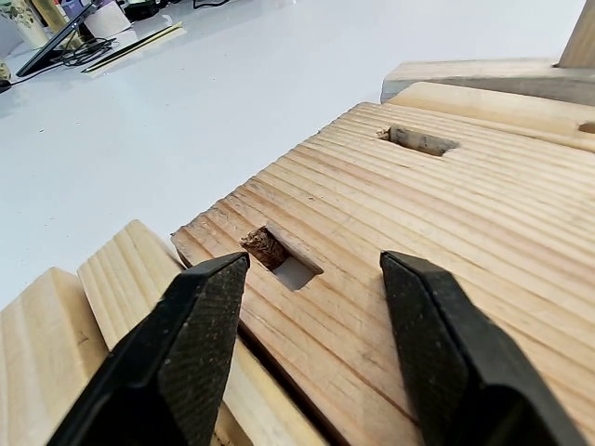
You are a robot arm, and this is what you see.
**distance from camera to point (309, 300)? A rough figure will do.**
4 in

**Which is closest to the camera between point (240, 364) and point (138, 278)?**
point (240, 364)

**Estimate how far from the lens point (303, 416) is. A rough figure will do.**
3 in

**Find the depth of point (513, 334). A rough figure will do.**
3 in

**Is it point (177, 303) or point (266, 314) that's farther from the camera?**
point (266, 314)

